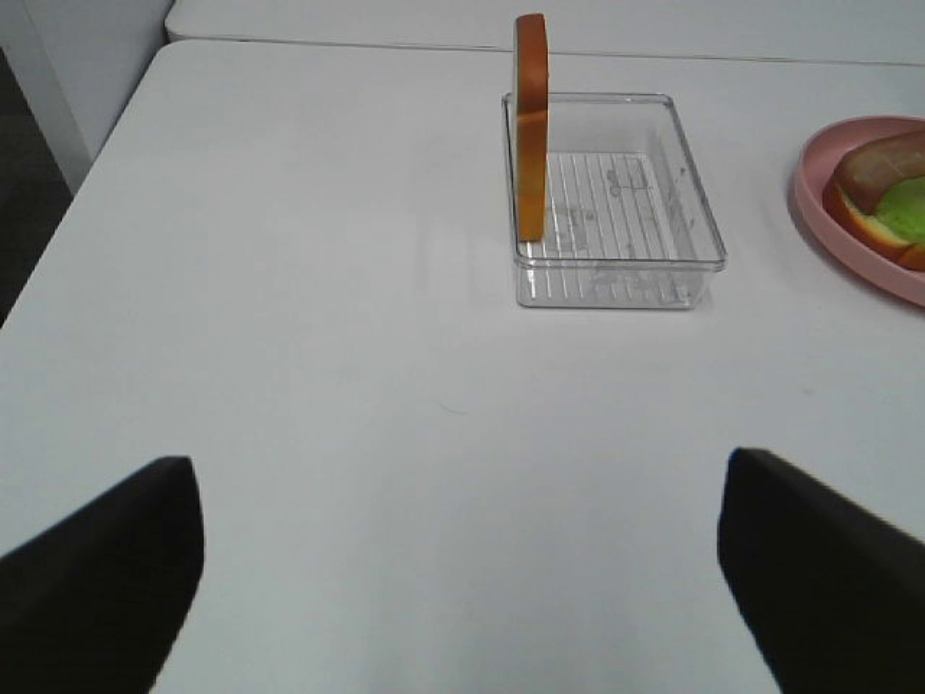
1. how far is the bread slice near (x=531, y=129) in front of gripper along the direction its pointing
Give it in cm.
roughly 36.2 cm
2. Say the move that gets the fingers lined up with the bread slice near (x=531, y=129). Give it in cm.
right by 5.0 cm, up by 2.2 cm
